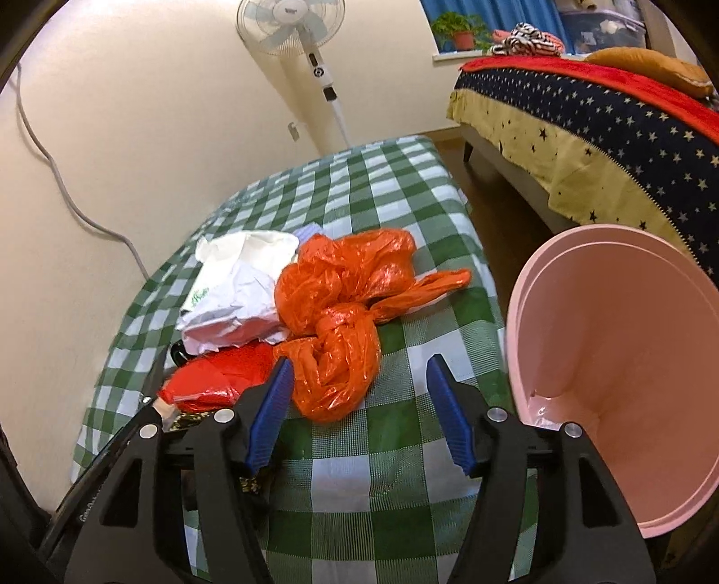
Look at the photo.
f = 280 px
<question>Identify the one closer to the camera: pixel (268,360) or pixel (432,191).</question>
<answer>Pixel (268,360)</answer>
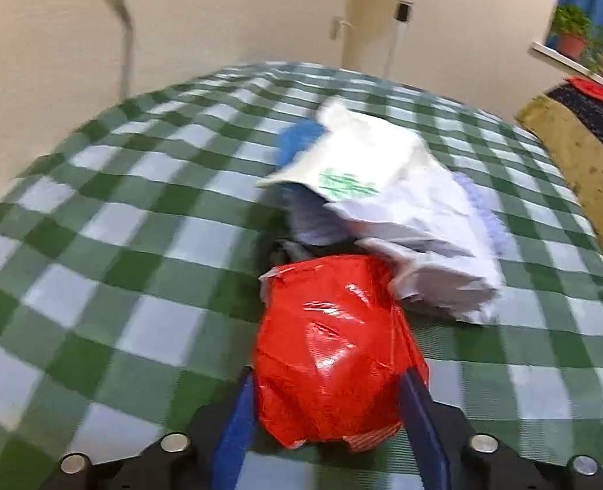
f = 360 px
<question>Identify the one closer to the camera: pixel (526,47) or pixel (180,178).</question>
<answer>Pixel (180,178)</answer>
